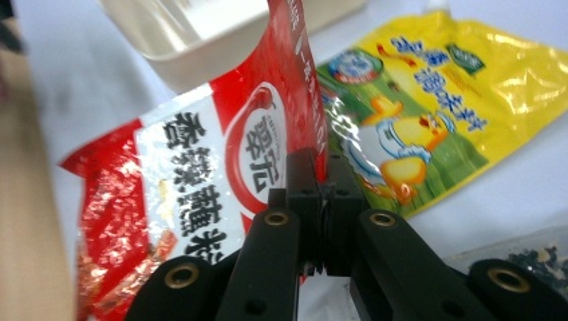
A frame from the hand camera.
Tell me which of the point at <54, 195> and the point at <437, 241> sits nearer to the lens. Comparing the point at <54, 195> with the point at <437, 241>, the nearer to the camera is the point at <437, 241>.
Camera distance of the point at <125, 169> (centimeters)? The depth of the point at <125, 169> is 20 centimetres.
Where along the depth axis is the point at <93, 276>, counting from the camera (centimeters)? From the viewpoint of this photo, the point at <93, 276> is 17 centimetres away.
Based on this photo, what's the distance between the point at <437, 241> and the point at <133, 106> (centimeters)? The vector from the point at <437, 241> to the point at <133, 106> has a length of 26 centimetres.
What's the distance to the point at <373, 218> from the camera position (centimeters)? From the lens, the point at <373, 218> is about 7 centimetres away.
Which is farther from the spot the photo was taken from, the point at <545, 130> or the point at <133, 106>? Between the point at <545, 130> and the point at <133, 106>, the more distant from the lens is the point at <133, 106>.
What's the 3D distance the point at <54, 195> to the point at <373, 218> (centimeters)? The estimated distance from the point at <373, 218> to the point at <54, 195> is 25 centimetres.
